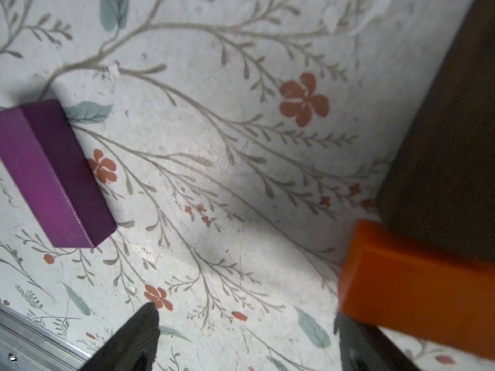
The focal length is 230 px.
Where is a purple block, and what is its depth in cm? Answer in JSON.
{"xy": [28, 132], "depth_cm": 8.5}
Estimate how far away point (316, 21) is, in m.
0.060
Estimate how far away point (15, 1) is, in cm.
8.1
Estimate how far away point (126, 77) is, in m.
0.081
